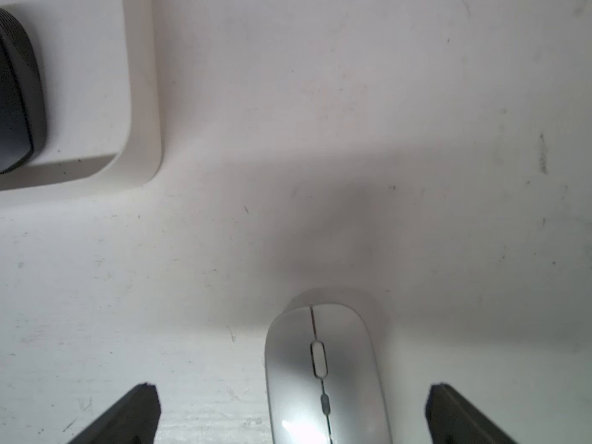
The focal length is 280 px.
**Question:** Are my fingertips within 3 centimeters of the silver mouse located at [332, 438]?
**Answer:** no

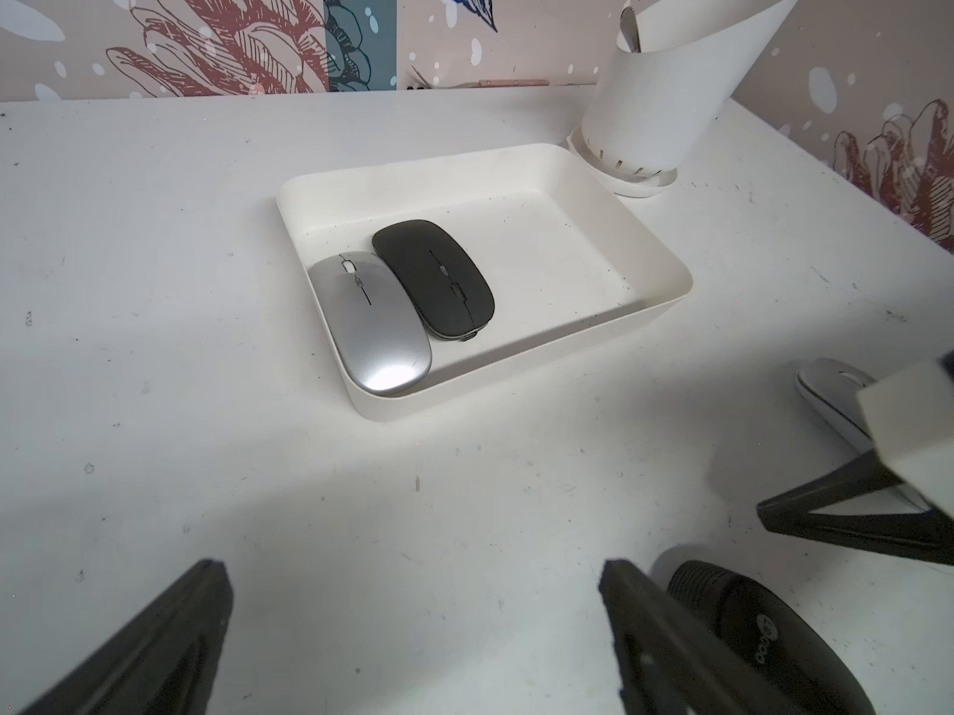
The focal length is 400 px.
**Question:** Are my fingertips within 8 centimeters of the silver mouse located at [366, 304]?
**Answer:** no

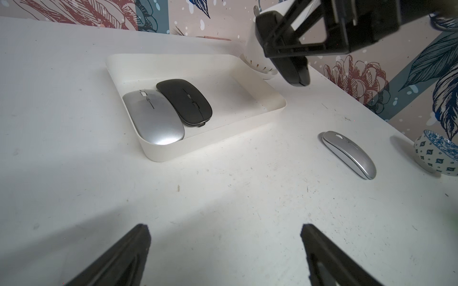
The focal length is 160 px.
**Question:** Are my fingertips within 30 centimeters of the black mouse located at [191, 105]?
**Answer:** yes

